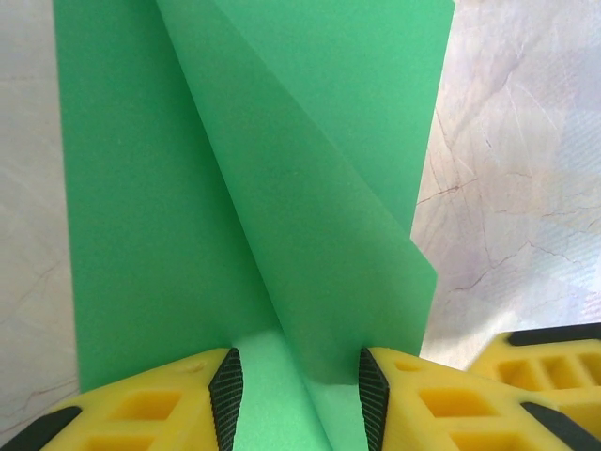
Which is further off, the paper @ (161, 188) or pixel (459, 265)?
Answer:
pixel (459, 265)
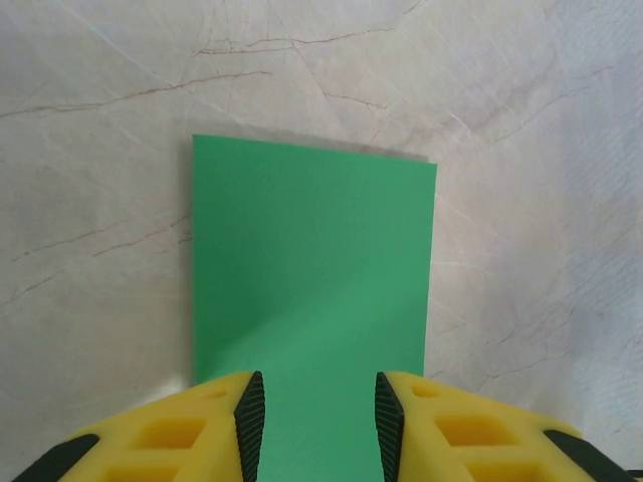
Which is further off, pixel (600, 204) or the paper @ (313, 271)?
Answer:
pixel (600, 204)
